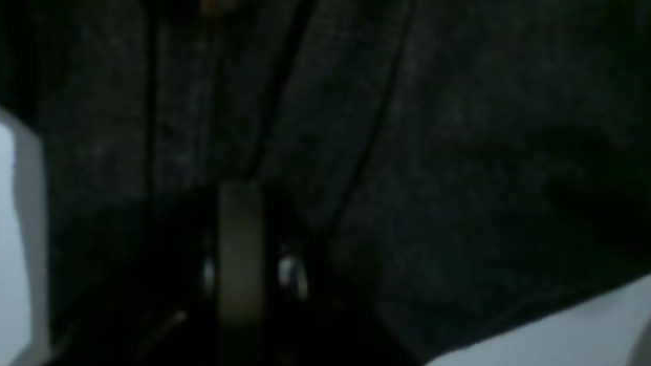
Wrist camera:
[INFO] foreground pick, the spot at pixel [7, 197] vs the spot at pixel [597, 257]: the spot at pixel [7, 197]
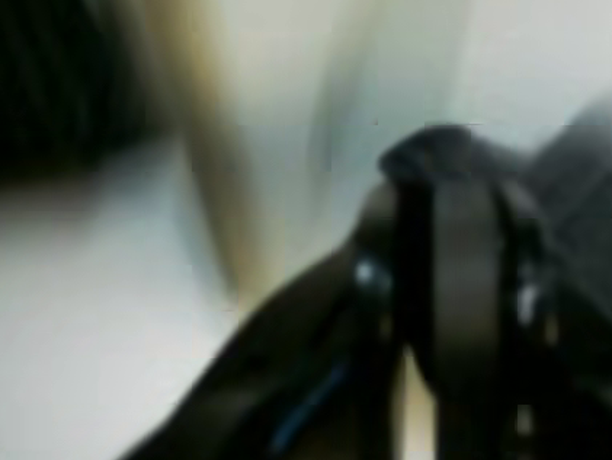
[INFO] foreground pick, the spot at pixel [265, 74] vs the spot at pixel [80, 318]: the spot at pixel [80, 318]
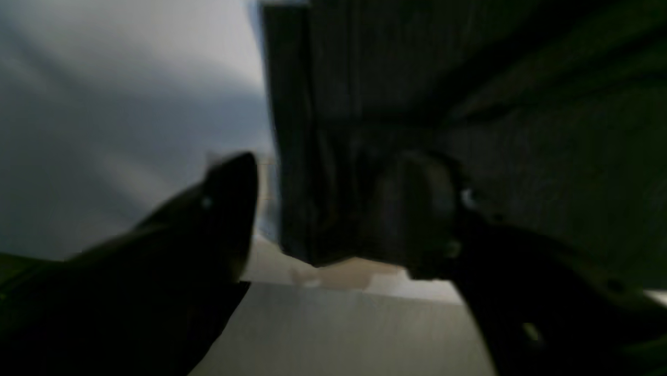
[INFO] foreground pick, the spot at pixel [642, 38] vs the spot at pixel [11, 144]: the spot at pixel [642, 38]
